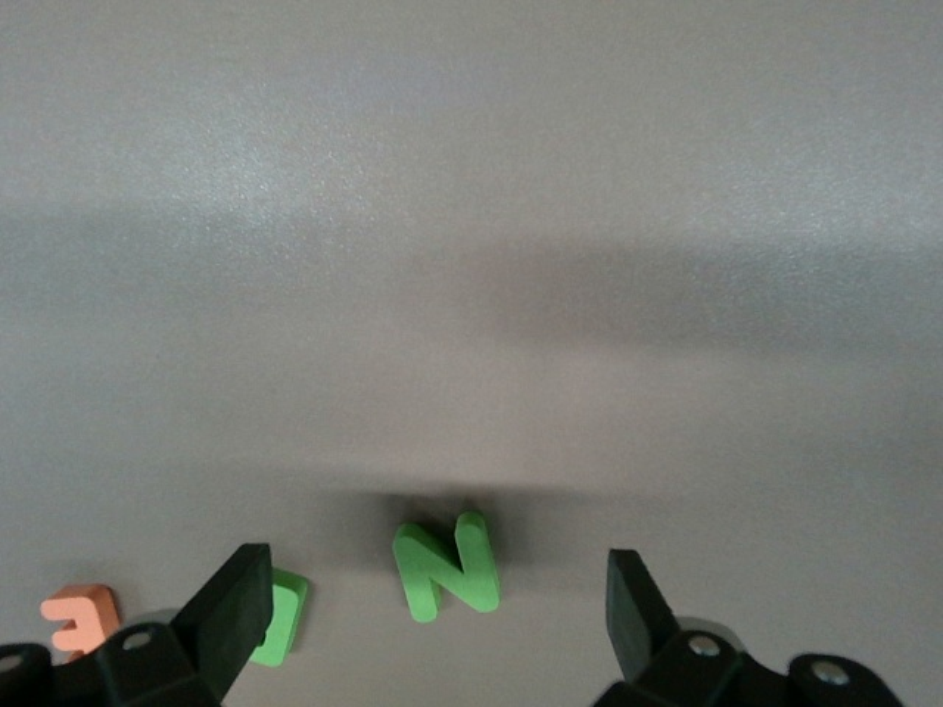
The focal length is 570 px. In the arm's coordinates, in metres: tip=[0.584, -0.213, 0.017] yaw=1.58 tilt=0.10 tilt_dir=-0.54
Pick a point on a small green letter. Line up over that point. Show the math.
Small green letter: at (428, 563)
Spot straight below the gripper: (447, 543)
Error right in the image ~ -0.006 m
Error up in the image ~ -0.005 m
Image right, in the arm's axes = (cos(yaw), sin(yaw)) = (cos(1.58), sin(1.58)) = (-0.009, 1.000)
Image up, in the arm's axes = (-sin(yaw), cos(yaw)) = (-1.000, -0.009)
Move = error right * image right + error up * image up = -0.006 * (-0.009, 1.000) + (-0.005) * (-1.000, -0.009) = (0.005, -0.006) m
Goal = tip + move = (0.584, -0.213) + (0.005, -0.006) = (0.589, -0.219) m
Length of the move = sqrt(0.005**2 + (-0.006)**2) = 0.008 m
Lined up before moving (within 0.02 m)? 0.008 < 0.02, so yes
